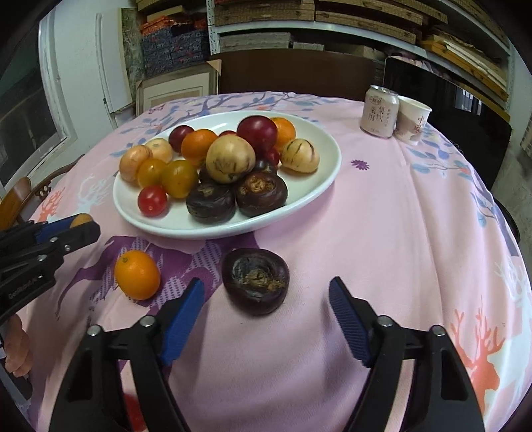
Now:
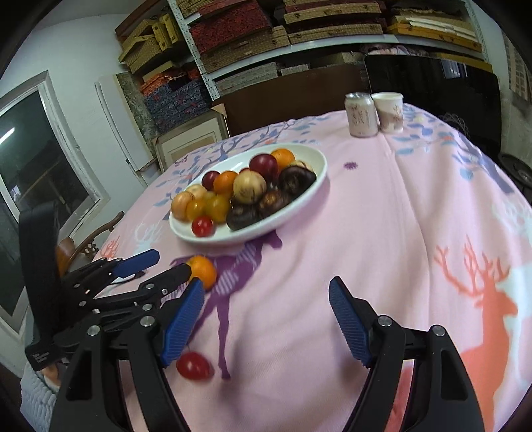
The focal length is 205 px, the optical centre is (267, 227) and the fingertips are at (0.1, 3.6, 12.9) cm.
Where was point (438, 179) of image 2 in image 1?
[456, 215]
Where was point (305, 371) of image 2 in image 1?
out of view
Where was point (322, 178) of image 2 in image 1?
[336, 174]
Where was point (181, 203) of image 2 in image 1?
[133, 161]
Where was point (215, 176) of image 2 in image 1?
[187, 133]
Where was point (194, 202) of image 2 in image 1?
[150, 162]
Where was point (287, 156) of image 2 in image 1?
[287, 129]
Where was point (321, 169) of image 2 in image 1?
[334, 159]
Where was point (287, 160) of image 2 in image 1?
[286, 134]
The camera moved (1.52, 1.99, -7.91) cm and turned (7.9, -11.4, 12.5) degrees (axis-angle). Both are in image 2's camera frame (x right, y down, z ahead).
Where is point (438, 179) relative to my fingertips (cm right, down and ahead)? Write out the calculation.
In image 1: (456, 215)
Lens distortion: too large to triangulate
Estimated depth: about 20.2 cm
Right of the camera: about 23.4 cm
Down from the camera: about -6.5 cm
From the fingertips = (right, down, depth) - fingertips = (23.4, -6.5, 20.2) - (0.1, 3.6, 12.9) = (23.3, -10.1, 7.3) cm
Would the fingertips close on that exact spot? no
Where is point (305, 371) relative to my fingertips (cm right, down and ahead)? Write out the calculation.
In image 1: out of view, so can't triangulate
Estimated depth: about 12.5 cm
Right of the camera: about 2.9 cm
Down from the camera: about 10.9 cm
From the fingertips = (right, down, depth) - fingertips = (2.9, 10.9, 12.5) - (0.1, 3.6, 12.9) = (2.8, 7.3, -0.4) cm
Would the fingertips close on that exact spot? no
